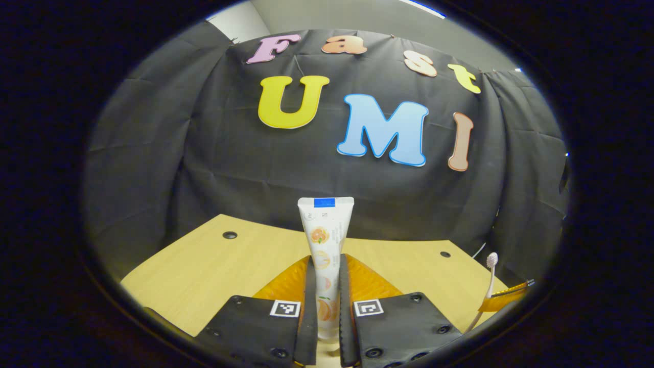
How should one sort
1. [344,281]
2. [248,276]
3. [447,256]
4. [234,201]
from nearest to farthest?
[344,281] < [248,276] < [447,256] < [234,201]

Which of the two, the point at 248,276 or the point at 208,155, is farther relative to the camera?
the point at 208,155

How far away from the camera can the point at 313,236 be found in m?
0.115

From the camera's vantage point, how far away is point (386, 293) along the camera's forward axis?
78 millimetres

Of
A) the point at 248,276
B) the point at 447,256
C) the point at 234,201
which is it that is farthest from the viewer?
the point at 234,201

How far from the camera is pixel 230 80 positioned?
1.957 ft

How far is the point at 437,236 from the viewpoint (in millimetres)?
637

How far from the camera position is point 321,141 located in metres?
0.655

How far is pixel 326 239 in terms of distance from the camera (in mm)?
114

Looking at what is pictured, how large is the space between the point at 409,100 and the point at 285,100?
1.792 ft

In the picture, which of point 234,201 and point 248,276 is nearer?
point 248,276

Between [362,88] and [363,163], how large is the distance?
1.249 feet

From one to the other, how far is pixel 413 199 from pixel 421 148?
257 mm

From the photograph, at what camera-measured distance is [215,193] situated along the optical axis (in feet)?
2.403

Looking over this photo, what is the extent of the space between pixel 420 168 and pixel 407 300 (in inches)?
27.77

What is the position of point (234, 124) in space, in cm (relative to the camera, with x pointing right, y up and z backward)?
(-45.0, 35.1, -65.1)

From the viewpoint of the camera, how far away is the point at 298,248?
1.794 feet

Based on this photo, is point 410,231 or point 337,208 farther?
point 410,231

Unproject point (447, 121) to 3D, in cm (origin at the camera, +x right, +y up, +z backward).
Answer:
(56.9, 35.8, -55.0)

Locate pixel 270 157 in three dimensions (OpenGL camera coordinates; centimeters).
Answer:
(-24.6, 15.3, -67.9)

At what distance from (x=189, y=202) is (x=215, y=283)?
76.4 centimetres

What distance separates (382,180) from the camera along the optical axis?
66.4cm

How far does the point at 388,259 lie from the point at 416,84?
34.60 inches
